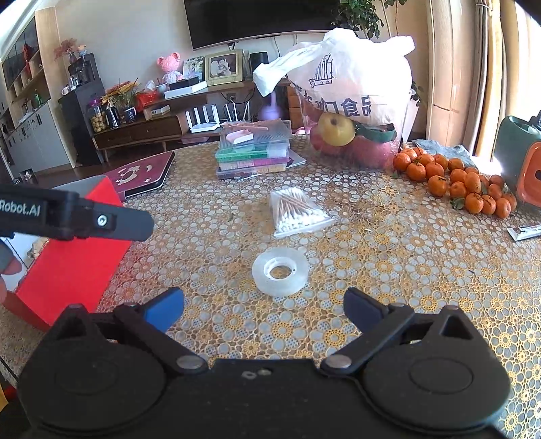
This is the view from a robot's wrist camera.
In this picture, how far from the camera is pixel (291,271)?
about 27.3 centimetres
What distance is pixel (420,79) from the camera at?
about 116.9 centimetres
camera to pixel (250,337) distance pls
about 22.1 centimetres
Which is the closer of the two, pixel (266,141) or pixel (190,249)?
pixel (190,249)
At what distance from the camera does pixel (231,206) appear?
about 38.7 centimetres
